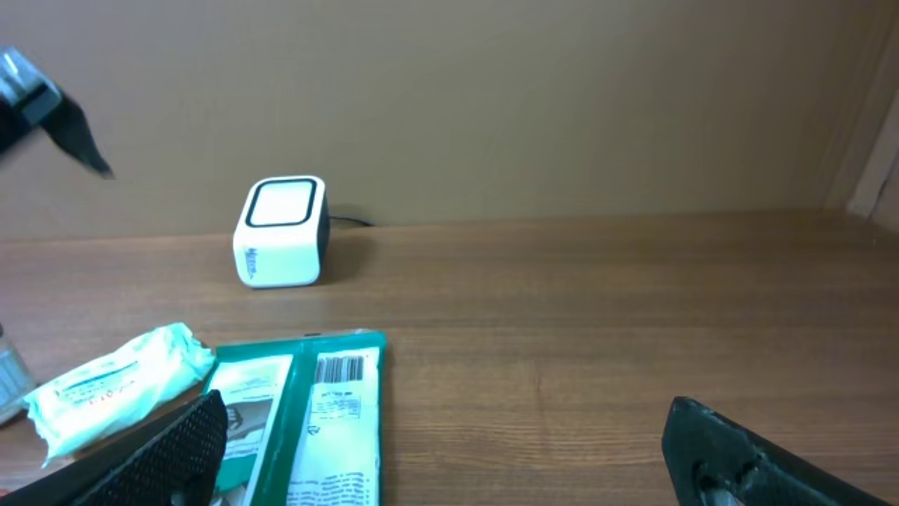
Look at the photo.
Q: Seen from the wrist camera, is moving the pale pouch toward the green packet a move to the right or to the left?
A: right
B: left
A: A
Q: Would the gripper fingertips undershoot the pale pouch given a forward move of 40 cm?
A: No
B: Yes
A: A
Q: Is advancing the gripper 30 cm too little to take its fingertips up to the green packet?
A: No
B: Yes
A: A
